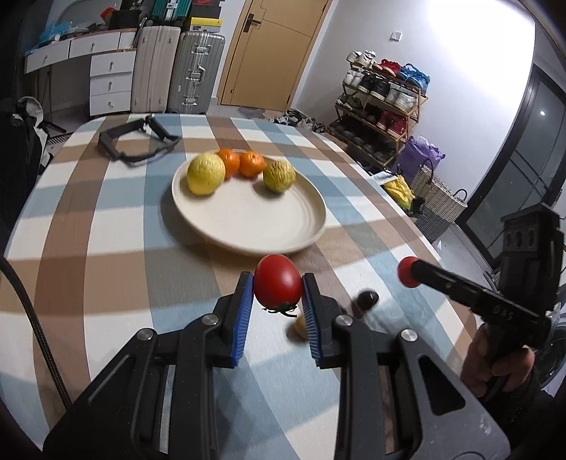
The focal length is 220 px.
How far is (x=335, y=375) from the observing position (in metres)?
0.151

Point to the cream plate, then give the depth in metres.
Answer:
(247, 219), 0.255 metres

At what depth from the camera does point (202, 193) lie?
249 mm

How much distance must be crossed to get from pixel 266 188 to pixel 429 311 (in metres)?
0.302

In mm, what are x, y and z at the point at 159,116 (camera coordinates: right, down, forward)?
(-277, -247, 411)

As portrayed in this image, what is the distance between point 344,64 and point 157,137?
7.234 ft

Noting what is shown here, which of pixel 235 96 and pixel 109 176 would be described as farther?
pixel 235 96

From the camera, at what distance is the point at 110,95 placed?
39.33 inches

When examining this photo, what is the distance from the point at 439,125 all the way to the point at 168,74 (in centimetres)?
202.2

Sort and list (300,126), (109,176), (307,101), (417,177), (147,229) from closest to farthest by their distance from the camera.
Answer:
1. (147,229)
2. (109,176)
3. (417,177)
4. (300,126)
5. (307,101)

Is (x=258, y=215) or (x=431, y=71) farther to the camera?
(x=431, y=71)

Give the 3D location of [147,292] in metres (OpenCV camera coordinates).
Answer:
(-0.111, 0.061, 0.155)

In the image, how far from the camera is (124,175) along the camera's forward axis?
9.59 inches

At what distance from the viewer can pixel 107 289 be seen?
5.49 inches

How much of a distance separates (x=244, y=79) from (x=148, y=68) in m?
1.128

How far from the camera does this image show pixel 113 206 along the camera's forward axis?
0.664ft

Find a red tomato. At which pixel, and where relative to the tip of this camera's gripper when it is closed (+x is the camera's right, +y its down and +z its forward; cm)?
[278, 288], offset (0.1, 0.1, -1.9)

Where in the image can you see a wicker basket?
(435, 191)

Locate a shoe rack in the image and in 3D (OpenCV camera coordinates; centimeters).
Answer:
(382, 105), at (82.9, -91.3, 139.7)

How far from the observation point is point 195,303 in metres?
0.166

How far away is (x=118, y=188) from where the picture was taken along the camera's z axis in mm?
225

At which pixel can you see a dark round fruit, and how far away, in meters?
(368, 299), 0.203 meters
